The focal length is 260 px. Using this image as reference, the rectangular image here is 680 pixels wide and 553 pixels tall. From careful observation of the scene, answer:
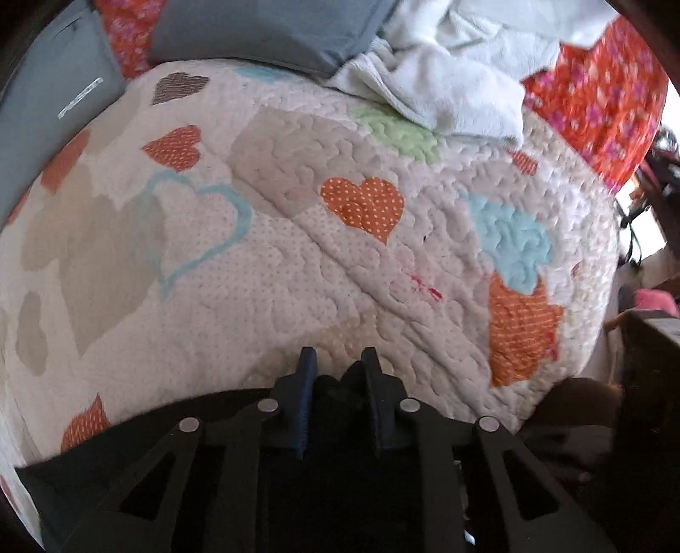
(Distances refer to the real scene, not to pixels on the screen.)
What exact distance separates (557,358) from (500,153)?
202mm

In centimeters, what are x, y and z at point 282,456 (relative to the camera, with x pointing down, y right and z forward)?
(5.0, -1.6, 6.4)

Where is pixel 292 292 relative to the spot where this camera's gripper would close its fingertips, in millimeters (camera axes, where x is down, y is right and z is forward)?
(-31, -26, 16)

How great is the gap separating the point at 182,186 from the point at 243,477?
0.19 meters

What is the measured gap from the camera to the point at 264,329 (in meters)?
0.14

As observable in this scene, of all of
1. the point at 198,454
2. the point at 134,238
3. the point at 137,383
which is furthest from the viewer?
the point at 134,238

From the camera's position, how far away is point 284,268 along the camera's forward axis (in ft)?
0.50

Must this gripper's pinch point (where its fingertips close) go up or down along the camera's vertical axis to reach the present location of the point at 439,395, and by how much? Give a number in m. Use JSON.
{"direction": "down", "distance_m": 0.029}

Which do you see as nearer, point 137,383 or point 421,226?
point 137,383

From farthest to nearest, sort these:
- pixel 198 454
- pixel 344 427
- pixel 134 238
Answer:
pixel 134 238 > pixel 344 427 > pixel 198 454

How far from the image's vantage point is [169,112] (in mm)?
176

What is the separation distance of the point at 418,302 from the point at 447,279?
1.07 inches

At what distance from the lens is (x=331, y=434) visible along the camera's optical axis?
0.09 meters

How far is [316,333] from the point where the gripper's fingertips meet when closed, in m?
0.02

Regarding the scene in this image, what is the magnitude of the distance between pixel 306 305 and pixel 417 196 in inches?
4.49

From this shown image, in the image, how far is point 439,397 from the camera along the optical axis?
5.35 inches

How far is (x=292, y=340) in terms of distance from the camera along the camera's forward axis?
0.14 meters

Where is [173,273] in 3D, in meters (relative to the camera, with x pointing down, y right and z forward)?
(-0.008, -0.102, 0.137)

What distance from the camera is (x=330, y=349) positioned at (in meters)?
0.14

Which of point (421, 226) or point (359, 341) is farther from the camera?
point (421, 226)

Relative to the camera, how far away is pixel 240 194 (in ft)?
0.54

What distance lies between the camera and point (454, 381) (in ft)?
0.46

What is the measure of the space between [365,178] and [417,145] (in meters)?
0.07

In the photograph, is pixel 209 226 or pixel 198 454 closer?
pixel 198 454

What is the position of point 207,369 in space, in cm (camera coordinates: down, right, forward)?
(4.4, -7.0, 12.1)

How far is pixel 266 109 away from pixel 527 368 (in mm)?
305

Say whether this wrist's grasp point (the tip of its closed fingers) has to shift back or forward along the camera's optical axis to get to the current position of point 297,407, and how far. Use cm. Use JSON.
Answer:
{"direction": "back", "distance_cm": 5.1}
